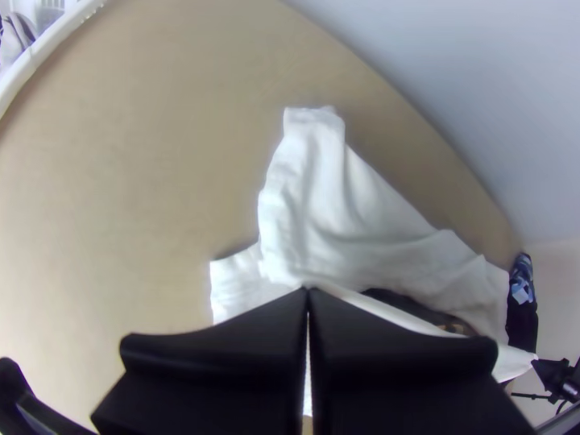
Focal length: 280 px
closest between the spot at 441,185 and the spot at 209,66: the spot at 209,66
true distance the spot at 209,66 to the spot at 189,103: 5 centimeters
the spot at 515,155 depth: 55 centimeters
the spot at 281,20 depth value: 30 centimeters
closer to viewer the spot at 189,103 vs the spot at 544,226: the spot at 189,103
